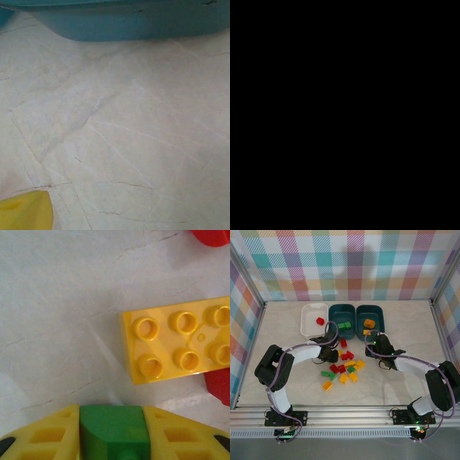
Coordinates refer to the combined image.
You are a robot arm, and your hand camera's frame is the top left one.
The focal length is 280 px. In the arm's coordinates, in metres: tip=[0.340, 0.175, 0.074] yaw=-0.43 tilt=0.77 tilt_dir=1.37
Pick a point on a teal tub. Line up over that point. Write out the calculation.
Teal tub: pixel (130, 4)
Going straight down, the gripper lands at: (169, 195)
Gap right in the image ≈ -0.004 m
Gap up in the image ≈ 0.074 m
Image right, in the arm's axes = (cos(yaw), sin(yaw)) = (cos(-0.43), sin(-0.43)) = (0.909, -0.417)
Image up, in the arm's axes = (-sin(yaw), cos(yaw)) = (0.417, 0.909)
Move = gap right × image right + gap up × image up = -0.004 × (0.909, -0.417) + 0.074 × (0.417, 0.909) = (0.027, 0.069) m
Target = tip + move = (0.340, 0.175) + (0.027, 0.069) = (0.367, 0.244) m
Length of the move = √(0.027² + 0.069²) = 0.074 m
Lined up already (within 0.02 m)? 0.074 ≥ 0.02, so no
